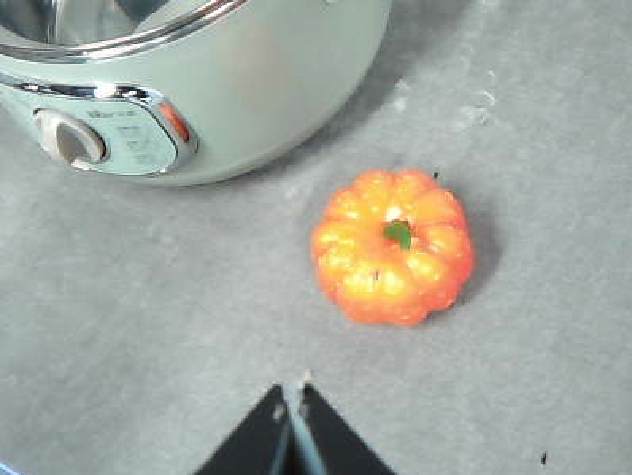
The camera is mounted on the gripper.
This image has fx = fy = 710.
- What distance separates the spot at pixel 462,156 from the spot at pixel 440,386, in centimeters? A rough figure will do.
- Around 14 cm.
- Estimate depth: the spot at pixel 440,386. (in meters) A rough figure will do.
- Around 0.37 m.
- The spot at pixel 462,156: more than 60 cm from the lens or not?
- No.
